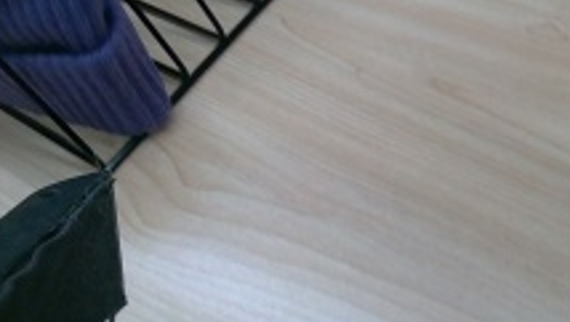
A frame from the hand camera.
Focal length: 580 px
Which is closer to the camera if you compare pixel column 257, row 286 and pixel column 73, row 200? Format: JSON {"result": "pixel column 73, row 200"}
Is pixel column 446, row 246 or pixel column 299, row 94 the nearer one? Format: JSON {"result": "pixel column 446, row 246"}
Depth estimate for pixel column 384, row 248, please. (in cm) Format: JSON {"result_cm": 23.9}
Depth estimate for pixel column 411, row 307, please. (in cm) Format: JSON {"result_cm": 22.4}
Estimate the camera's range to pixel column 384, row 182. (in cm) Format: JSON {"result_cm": 25.5}
